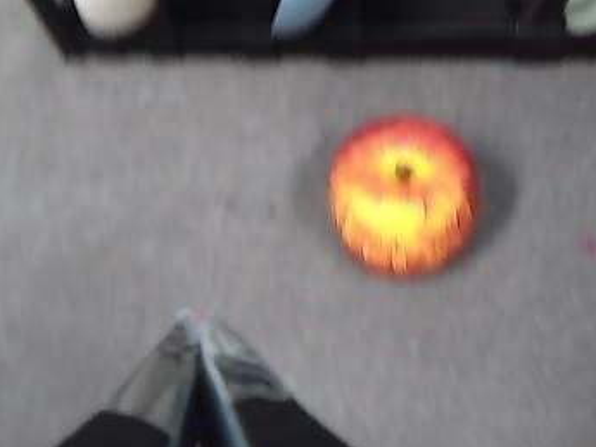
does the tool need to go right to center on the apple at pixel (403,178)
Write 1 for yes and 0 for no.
1
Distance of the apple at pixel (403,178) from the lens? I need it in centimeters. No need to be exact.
approximately 35 cm
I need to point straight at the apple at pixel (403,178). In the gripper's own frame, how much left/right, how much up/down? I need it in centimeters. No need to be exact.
9 cm to the right; 5 cm down
